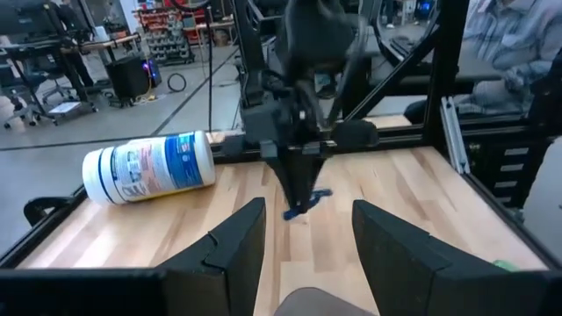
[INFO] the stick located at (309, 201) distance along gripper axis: 21.4 cm
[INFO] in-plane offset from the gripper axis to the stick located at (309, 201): 2.1 cm to the right; 11.0 cm down
